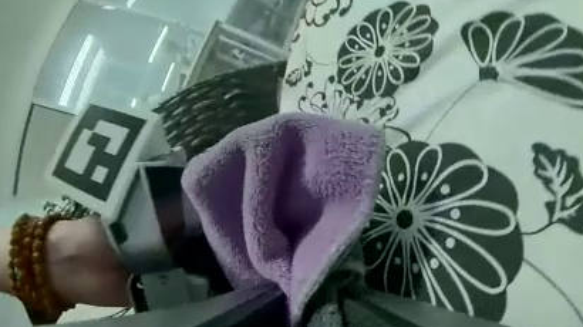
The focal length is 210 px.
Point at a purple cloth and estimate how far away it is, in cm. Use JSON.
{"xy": [282, 195], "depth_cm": 9.5}
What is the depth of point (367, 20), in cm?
13.2
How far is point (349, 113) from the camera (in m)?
0.15
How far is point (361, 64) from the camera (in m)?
0.14
